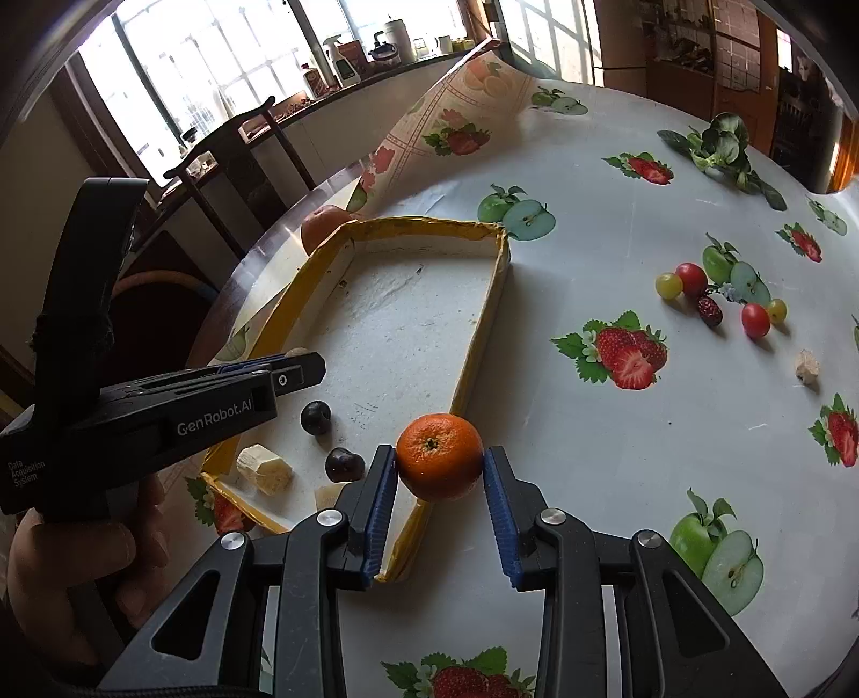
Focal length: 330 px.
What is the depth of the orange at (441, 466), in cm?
12.7
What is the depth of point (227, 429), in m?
0.090
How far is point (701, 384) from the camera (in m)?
0.193
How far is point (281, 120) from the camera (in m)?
0.843
